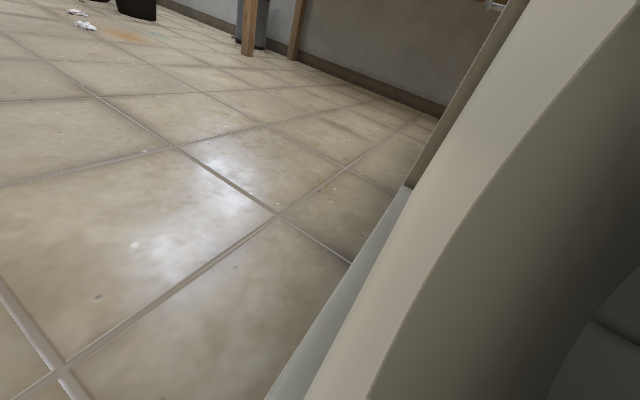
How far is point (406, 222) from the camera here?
62mm

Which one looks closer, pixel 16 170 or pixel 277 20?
pixel 16 170

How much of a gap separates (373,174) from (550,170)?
67.4 centimetres

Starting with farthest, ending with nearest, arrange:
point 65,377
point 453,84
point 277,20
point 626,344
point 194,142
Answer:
point 277,20
point 453,84
point 194,142
point 65,377
point 626,344

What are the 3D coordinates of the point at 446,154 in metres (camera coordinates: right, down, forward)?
(0.034, -0.012, 0.063)

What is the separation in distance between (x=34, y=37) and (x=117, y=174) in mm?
922

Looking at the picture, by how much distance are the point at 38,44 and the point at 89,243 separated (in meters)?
0.979

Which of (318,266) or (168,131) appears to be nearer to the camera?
(318,266)

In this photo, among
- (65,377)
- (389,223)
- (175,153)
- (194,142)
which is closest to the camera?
(389,223)

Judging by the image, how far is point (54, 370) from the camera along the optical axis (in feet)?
0.669

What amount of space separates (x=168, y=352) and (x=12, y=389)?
107 millimetres

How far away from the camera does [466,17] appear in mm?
1424

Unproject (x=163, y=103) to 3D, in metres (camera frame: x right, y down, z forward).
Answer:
(-0.454, -0.280, 0.677)

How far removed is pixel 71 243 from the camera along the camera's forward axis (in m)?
0.293

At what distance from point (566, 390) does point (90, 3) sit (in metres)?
2.671

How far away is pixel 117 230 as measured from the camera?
32.4 cm

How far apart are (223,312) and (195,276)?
6.4 cm

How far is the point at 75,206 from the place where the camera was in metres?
0.336

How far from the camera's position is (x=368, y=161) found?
746mm

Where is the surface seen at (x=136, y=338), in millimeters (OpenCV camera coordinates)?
(-185, 140, 236)

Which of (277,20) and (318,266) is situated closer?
(318,266)

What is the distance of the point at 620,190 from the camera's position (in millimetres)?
15

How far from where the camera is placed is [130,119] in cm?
56.2
